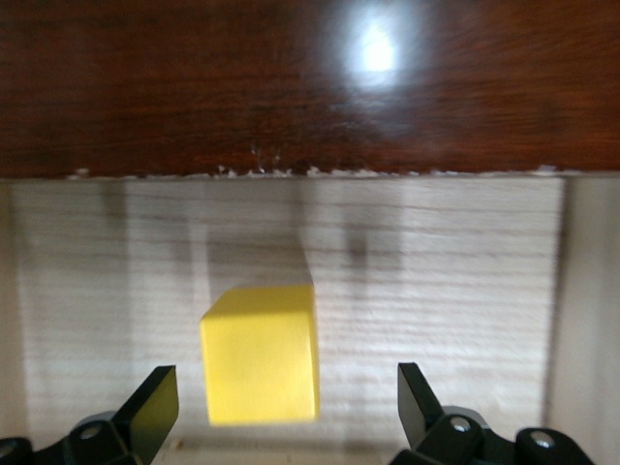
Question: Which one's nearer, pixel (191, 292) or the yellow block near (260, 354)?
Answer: the yellow block near (260, 354)

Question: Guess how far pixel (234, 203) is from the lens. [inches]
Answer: 7.9 inches

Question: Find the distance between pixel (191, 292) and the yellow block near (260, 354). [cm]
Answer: 7.8 centimetres

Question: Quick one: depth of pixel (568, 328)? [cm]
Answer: 19.3 centimetres

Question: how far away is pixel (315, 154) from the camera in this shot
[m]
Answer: 0.111 metres

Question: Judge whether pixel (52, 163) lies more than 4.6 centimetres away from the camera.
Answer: yes

